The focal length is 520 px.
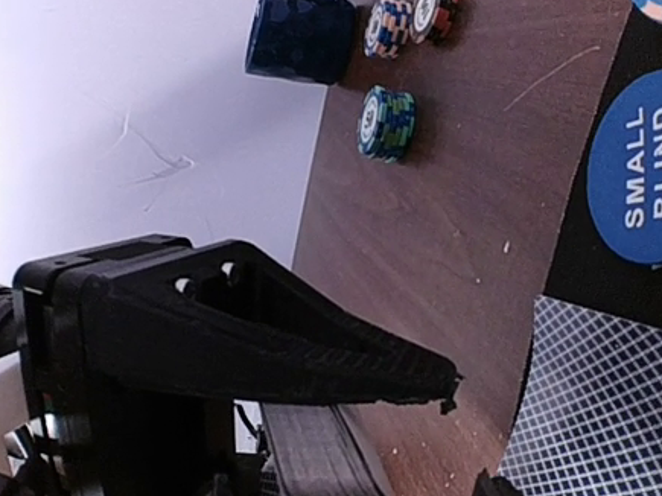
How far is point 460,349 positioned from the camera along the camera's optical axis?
0.200 m

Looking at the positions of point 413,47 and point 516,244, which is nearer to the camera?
point 516,244

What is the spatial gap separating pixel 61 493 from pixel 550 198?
16.9 centimetres

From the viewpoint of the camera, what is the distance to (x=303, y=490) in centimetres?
9.0

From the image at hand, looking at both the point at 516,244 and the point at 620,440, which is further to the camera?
the point at 516,244

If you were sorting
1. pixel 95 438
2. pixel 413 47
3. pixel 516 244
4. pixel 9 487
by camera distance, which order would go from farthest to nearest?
pixel 413 47 > pixel 516 244 > pixel 95 438 > pixel 9 487

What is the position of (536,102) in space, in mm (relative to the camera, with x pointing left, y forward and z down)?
(-72, 167, -51)

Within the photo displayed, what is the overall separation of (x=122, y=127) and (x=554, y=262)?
51.7 cm

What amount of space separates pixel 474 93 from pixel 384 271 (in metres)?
0.120

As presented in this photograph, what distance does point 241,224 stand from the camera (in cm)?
60.6

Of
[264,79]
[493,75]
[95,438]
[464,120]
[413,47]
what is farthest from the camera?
[264,79]

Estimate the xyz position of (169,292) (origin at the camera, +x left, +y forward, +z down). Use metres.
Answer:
(0.035, 0.109, 0.010)

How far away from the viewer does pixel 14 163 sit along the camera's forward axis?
0.531m

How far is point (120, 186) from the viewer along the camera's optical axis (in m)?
0.565

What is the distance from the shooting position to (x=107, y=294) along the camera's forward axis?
99 mm

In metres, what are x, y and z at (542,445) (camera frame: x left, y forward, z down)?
(-0.062, 0.136, 0.059)

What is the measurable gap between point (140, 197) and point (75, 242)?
4.14 inches

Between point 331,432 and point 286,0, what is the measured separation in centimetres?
38.9

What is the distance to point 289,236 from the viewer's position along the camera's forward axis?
621mm

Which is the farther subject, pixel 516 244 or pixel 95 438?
pixel 516 244

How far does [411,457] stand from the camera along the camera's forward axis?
22.7 cm

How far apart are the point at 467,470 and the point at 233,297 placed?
0.114 meters

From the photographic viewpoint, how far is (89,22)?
49.1 cm
